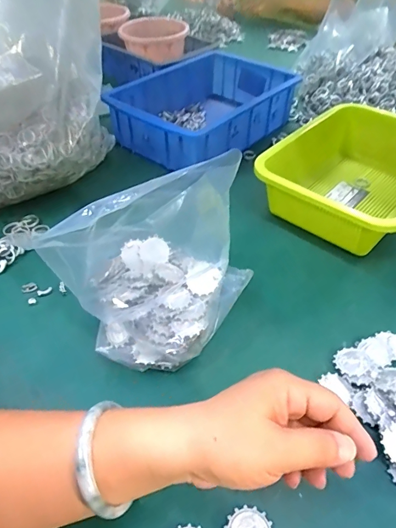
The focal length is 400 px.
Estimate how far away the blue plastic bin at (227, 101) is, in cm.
70.0
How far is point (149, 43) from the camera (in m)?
0.86
